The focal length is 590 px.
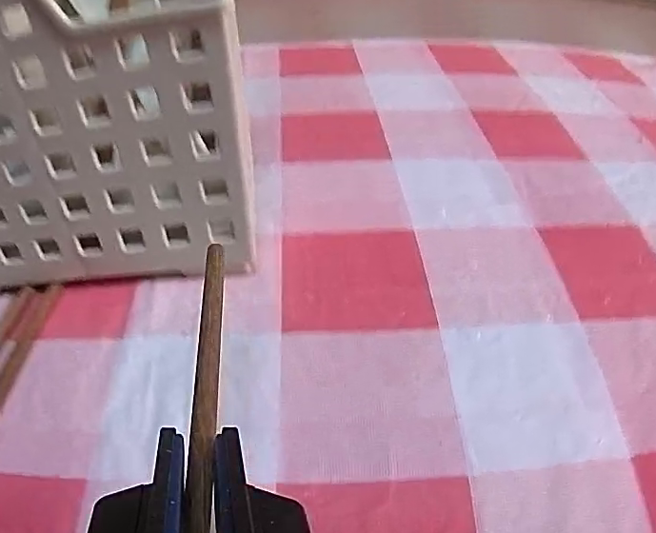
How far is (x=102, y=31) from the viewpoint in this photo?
0.156 metres

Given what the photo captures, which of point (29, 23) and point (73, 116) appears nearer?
point (29, 23)

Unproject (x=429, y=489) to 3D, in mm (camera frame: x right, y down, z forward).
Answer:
(31, 63, 159)

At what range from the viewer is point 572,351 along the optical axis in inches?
7.80

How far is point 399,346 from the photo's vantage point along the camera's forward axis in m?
0.200

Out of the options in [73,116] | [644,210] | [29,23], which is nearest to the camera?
[29,23]

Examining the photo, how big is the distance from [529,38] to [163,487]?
0.460 meters

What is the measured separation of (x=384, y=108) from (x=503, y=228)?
0.406ft

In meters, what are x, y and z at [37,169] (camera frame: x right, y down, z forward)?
(-0.099, -0.035, 0.184)

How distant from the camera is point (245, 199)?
20.5cm

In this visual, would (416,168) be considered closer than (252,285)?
No

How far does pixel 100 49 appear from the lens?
16.0 centimetres

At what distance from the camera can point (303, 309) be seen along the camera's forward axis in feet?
0.703

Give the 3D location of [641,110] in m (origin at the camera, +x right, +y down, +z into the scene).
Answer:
(0.221, -0.107, 0.357)

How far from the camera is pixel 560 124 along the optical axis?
0.332 m

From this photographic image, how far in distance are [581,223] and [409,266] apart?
0.092 metres

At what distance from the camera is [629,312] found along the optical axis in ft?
0.697

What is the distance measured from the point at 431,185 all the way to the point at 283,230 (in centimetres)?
7.8

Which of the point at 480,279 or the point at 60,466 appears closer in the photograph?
the point at 60,466

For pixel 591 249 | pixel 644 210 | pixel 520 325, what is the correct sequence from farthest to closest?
pixel 644 210, pixel 591 249, pixel 520 325

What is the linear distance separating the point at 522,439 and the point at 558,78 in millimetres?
306

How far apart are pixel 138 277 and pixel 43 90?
89 mm

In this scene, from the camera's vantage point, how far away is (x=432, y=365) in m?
0.194
